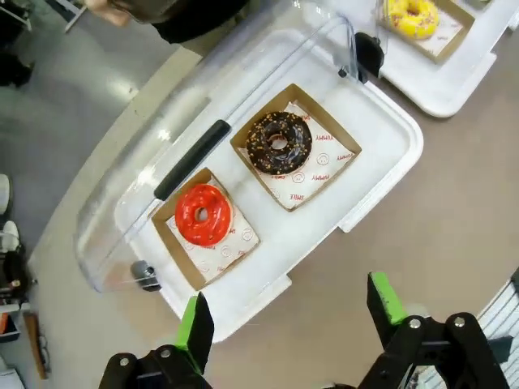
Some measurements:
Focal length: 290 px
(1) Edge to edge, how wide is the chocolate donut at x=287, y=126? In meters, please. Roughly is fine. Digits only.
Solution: 0.09
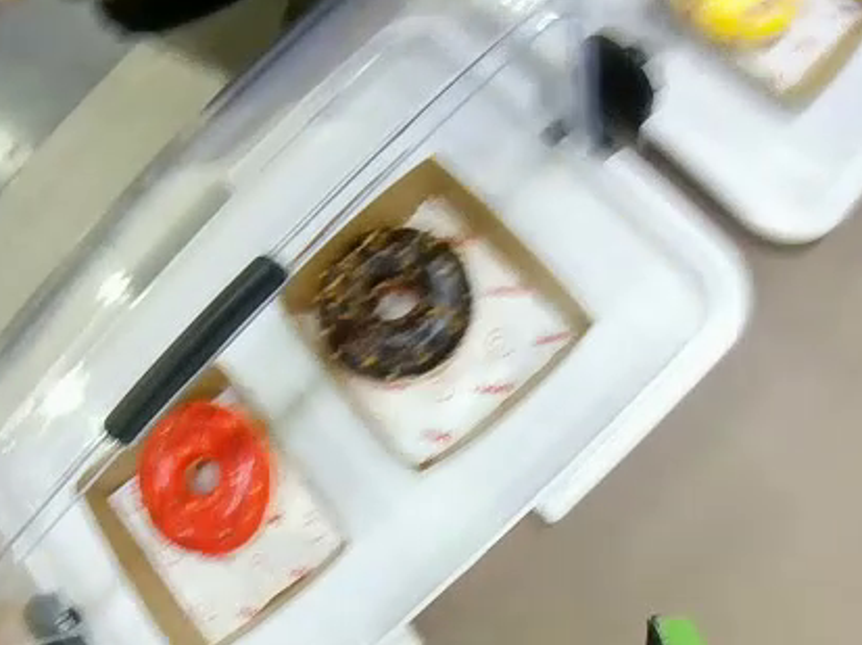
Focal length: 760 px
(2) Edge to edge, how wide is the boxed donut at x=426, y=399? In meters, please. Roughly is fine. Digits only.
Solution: 0.13
